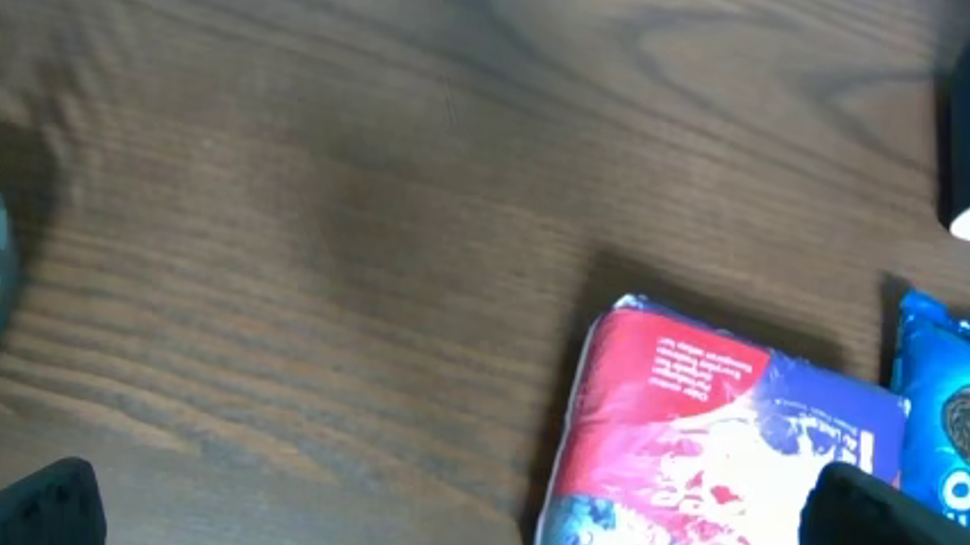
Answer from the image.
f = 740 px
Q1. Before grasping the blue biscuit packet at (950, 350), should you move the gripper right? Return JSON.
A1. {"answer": true}

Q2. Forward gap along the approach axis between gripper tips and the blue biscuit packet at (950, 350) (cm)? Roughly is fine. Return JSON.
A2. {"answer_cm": 21}

